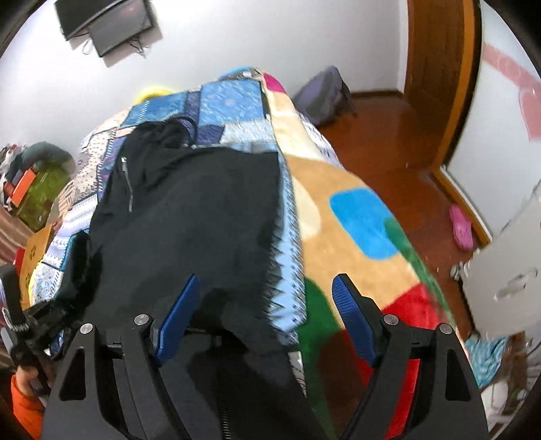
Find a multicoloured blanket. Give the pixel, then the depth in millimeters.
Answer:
[355,244], 210 millimeters

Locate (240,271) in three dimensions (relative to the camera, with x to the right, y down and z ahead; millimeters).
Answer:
(-21, 42, 181)

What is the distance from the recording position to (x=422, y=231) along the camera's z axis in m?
0.746

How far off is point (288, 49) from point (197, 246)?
1.502 m

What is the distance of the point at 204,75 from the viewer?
108.2cm

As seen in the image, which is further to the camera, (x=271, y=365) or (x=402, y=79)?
(x=402, y=79)

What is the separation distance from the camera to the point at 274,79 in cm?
62.2

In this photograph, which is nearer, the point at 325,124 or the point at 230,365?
the point at 230,365

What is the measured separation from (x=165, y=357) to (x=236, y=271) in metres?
0.120

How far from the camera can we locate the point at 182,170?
286 mm

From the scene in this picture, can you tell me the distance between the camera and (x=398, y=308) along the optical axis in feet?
0.487

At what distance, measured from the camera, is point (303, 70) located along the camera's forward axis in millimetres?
1199

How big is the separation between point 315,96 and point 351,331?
4.552 feet

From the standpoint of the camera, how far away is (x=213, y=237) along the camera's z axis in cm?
20.3

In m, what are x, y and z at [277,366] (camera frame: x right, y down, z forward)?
(0.010, 0.105, 0.127)

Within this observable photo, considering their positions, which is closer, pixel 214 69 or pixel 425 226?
pixel 425 226

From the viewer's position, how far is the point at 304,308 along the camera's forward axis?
0.163m

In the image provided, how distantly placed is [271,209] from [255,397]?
6.81 inches
